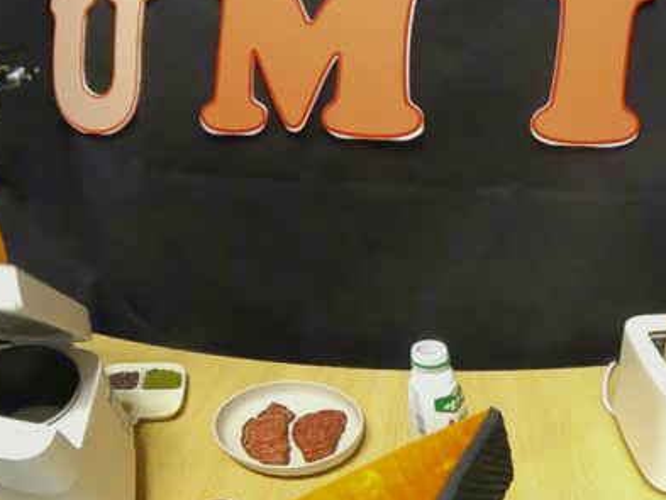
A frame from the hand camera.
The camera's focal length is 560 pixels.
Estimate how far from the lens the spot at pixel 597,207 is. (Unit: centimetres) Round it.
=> 71 centimetres
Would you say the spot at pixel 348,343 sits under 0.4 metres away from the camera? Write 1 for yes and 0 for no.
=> 0
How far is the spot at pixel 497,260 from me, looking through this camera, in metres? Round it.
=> 0.78 metres
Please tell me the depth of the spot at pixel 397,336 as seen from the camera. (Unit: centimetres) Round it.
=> 87 centimetres
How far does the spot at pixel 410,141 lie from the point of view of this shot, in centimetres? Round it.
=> 75 centimetres
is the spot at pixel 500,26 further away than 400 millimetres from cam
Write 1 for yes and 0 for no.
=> 1
